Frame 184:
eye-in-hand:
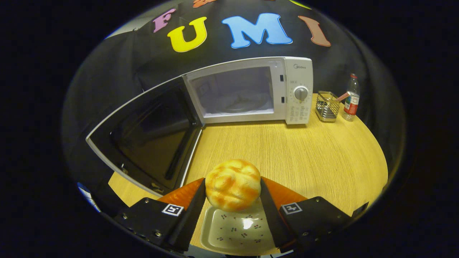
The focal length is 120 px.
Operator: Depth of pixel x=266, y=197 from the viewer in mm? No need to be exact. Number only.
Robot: 100
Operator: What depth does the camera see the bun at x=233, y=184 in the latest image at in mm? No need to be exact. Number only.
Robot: 112
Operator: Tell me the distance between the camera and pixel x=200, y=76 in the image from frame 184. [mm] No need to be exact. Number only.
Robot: 311
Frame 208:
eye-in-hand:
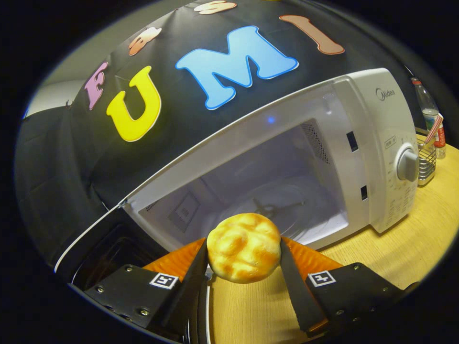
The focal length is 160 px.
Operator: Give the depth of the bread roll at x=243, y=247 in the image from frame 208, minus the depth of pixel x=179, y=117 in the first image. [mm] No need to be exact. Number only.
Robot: -209
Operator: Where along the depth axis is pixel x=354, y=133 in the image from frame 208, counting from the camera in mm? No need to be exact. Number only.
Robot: 109
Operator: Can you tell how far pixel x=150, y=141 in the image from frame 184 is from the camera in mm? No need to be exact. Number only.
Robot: 190
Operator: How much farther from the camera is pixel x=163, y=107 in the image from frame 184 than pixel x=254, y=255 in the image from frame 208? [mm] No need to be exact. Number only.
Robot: 142
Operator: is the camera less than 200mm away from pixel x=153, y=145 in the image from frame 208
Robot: No
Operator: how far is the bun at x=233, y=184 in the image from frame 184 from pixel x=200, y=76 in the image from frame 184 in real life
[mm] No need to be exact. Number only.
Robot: 346
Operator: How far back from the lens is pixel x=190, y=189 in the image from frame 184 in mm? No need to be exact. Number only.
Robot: 108
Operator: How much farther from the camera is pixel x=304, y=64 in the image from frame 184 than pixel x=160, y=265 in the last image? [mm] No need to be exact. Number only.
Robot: 116
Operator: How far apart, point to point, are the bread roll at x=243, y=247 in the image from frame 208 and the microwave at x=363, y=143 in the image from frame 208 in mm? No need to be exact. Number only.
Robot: 154
